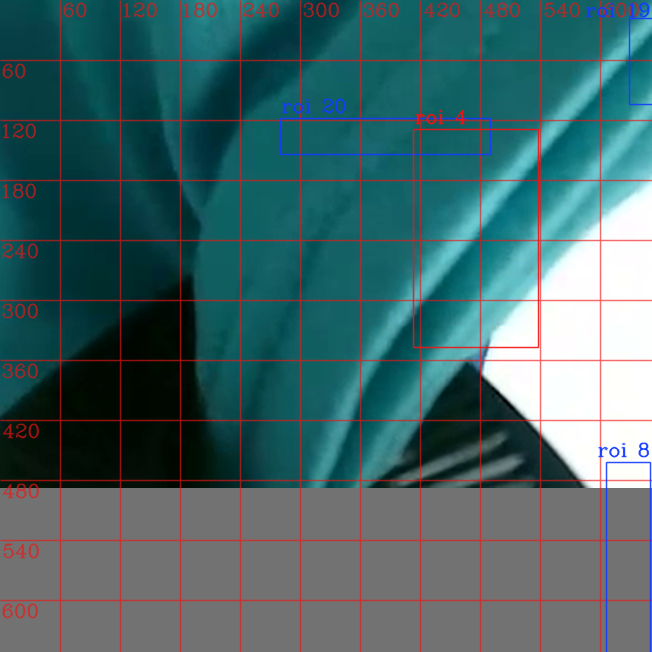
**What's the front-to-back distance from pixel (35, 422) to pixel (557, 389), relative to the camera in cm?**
19.0 centimetres

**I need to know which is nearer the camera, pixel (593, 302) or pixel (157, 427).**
Pixel (157, 427)

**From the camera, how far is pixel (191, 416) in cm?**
10.9 centimetres

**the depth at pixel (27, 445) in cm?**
9.5 centimetres

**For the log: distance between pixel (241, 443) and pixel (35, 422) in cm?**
2.4 centimetres

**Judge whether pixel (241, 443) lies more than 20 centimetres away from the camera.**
No

